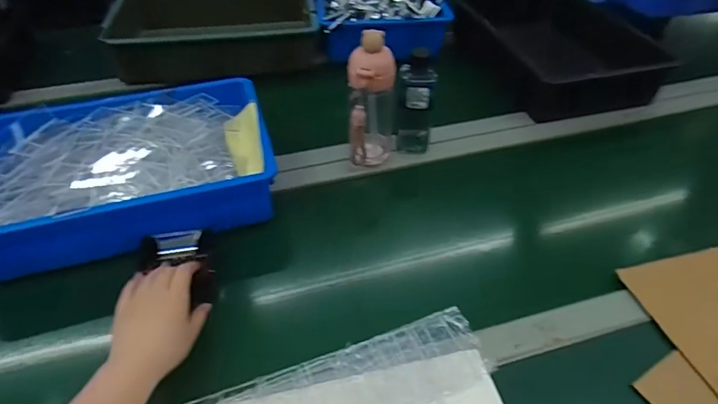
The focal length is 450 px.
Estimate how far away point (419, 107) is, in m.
0.67
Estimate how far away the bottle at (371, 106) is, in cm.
63.9
